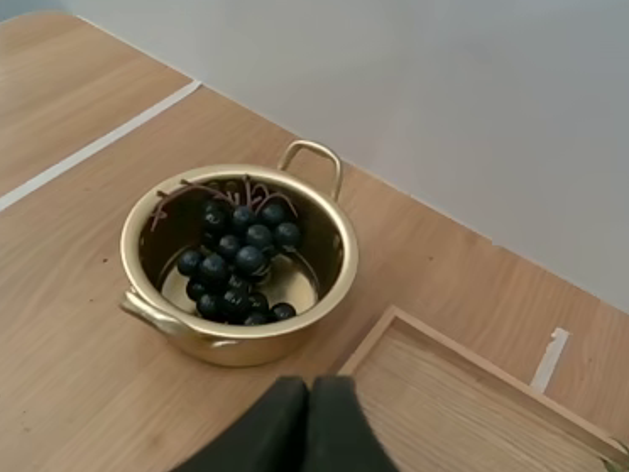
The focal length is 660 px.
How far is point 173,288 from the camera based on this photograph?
50.7 cm

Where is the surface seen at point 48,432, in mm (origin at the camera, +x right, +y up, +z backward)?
(-168, -125, -439)

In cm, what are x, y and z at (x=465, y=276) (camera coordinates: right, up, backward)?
(13.6, -3.6, -57.6)

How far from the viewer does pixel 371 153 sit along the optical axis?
2.096ft

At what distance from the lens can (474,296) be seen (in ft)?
1.843

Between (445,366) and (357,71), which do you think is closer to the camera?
(445,366)

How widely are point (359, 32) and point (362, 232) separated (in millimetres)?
177

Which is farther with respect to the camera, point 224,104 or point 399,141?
point 224,104

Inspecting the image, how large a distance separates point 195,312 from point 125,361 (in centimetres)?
5.8

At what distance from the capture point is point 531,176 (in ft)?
1.795

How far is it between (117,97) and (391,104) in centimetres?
28.5

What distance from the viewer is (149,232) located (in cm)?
48.9

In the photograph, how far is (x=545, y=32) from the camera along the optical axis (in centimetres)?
46.9

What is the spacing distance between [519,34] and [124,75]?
0.423 metres

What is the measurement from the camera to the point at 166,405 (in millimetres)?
461

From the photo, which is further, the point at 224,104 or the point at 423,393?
the point at 224,104

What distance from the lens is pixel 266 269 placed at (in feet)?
1.663
